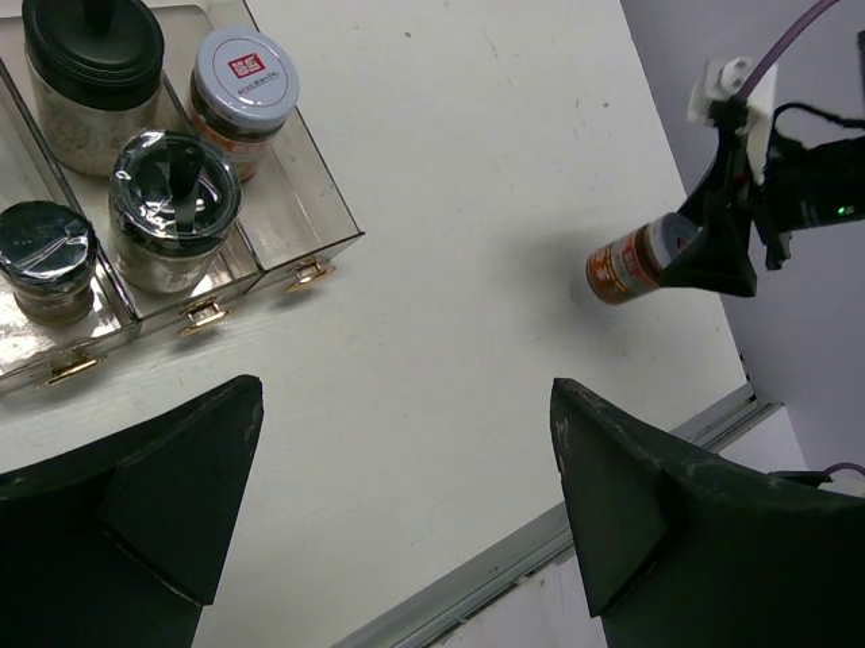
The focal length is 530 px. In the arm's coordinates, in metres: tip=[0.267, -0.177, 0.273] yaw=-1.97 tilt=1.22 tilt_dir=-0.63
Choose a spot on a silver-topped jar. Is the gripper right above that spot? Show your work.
Silver-topped jar: at (176, 188)
Going straight down, the gripper lands at: (213, 438)
Error right in the image: about -0.054 m
Error up in the image: about 0.116 m
Image right, in the arm's axes = (cos(yaw), sin(yaw)) = (cos(-1.97), sin(-1.97)) = (-0.389, -0.921)
Image up, in the arm's axes = (-sin(yaw), cos(yaw)) = (0.921, -0.389)
Move = error right * image right + error up * image up = -0.054 * (-0.389, -0.921) + 0.116 * (0.921, -0.389) = (0.128, 0.005) m
Goal = tip + move = (0.267, -0.177) + (0.128, 0.005) = (0.395, -0.172) m
Distance to move = sqrt(0.128^2 + 0.005^2) = 0.128 m
Lined up (within 0.02 m)? 0.128 >= 0.02, so no
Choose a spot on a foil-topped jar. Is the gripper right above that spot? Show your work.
Foil-topped jar: at (49, 246)
Going straight down, the gripper lands at: (213, 438)
Error right in the image: about -0.102 m
Error up in the image: about 0.076 m
Image right, in the arm's axes = (cos(yaw), sin(yaw)) = (cos(-1.97), sin(-1.97)) = (-0.389, -0.921)
Image up, in the arm's axes = (-sin(yaw), cos(yaw)) = (0.921, -0.389)
Move = error right * image right + error up * image up = -0.102 * (-0.389, -0.921) + 0.076 * (0.921, -0.389) = (0.110, 0.064) m
Goal = tip + move = (0.267, -0.177) + (0.110, 0.064) = (0.377, -0.113) m
Distance to move = sqrt(0.110^2 + 0.064^2) = 0.127 m
Lined up (within 0.02 m)? 0.127 >= 0.02, so no
